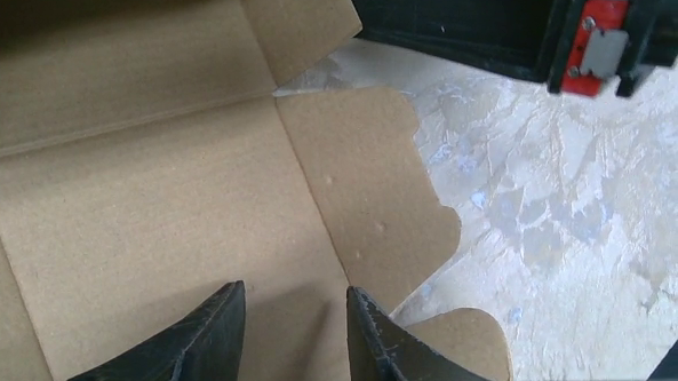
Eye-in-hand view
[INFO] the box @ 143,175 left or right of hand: left
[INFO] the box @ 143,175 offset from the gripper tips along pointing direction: 3.0 cm
